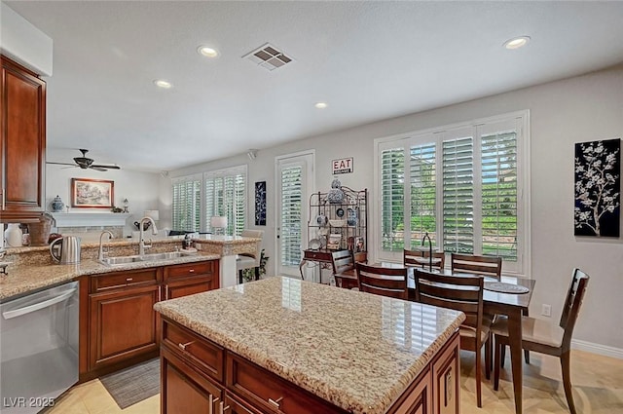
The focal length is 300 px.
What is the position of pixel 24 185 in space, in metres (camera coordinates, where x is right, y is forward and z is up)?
(-2.08, 2.19, 0.16)

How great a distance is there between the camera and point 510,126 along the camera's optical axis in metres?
3.30

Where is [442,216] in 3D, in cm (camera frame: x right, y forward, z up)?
(163, 375, -12)

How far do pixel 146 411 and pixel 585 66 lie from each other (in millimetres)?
4584

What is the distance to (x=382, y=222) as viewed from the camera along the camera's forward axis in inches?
170

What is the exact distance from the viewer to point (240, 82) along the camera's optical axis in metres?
3.08

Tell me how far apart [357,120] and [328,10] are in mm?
2400

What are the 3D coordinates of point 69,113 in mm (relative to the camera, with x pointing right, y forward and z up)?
(-3217, 4016, 1243)

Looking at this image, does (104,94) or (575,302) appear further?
(104,94)

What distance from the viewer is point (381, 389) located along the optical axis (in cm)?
79

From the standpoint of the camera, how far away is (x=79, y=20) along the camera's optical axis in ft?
6.85

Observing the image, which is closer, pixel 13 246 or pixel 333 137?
pixel 13 246

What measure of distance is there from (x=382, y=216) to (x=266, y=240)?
8.59 ft

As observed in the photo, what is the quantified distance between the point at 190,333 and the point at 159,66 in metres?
2.49

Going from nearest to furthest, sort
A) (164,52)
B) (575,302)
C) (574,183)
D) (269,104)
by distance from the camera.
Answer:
(575,302), (164,52), (574,183), (269,104)

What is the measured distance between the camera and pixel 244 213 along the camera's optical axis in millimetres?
6551

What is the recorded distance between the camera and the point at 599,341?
2.87 m

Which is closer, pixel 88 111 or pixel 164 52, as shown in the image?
pixel 164 52

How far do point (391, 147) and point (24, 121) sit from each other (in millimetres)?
3808

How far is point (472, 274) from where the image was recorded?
9.80 feet

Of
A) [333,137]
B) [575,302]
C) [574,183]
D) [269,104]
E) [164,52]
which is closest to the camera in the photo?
[575,302]

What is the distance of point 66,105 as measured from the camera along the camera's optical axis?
3740 millimetres

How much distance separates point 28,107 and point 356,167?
368cm
